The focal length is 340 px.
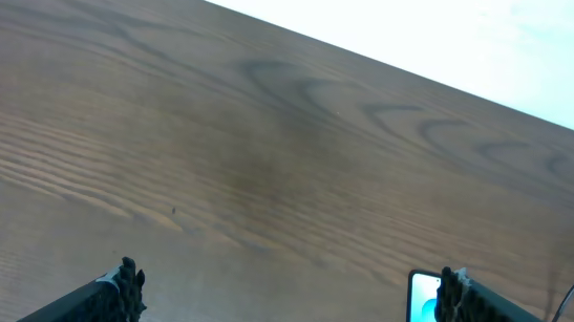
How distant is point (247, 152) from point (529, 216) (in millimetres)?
444

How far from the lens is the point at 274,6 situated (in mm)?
527

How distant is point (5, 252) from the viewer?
356mm

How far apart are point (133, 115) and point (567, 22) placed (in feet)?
1.893

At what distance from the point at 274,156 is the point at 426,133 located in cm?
25.0

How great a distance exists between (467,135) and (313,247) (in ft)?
1.069

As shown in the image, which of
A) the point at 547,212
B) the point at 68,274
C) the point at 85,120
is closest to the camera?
the point at 68,274

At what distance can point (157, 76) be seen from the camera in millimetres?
474

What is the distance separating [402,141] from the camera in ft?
1.702

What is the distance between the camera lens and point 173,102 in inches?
18.23

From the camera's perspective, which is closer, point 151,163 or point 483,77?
point 151,163

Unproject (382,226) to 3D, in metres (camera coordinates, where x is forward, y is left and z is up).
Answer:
(0.458, -0.130, -0.088)

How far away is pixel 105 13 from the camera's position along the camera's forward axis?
495 millimetres

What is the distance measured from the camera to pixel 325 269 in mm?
419

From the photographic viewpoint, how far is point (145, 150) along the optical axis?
43.0cm

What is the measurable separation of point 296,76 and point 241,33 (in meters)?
0.109

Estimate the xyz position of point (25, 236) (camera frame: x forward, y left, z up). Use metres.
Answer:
(0.365, 0.281, -0.081)

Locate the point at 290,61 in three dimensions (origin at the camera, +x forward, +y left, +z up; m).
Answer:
(0.532, -0.005, 0.154)

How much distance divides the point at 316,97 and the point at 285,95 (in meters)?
0.047

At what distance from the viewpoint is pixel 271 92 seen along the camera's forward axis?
502 mm

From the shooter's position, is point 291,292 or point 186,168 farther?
point 186,168

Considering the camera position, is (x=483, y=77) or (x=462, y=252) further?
(x=483, y=77)

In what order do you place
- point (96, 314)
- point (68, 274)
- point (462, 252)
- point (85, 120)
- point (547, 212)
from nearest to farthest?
point (96, 314) → point (68, 274) → point (85, 120) → point (462, 252) → point (547, 212)
